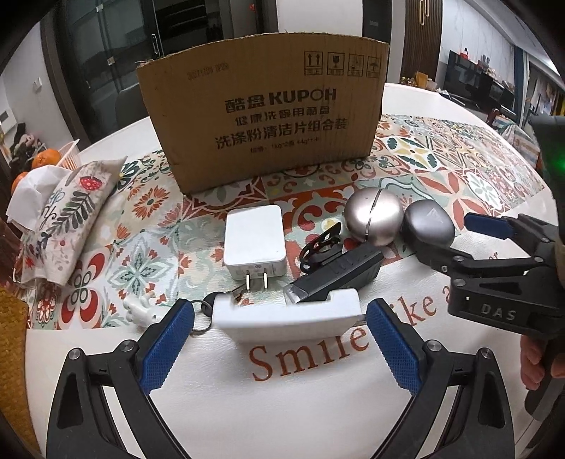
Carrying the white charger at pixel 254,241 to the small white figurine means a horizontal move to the left in the frame.
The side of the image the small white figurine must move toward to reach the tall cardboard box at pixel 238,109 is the right.
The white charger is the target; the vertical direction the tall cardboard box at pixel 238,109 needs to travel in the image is down.
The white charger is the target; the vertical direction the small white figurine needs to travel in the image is up.
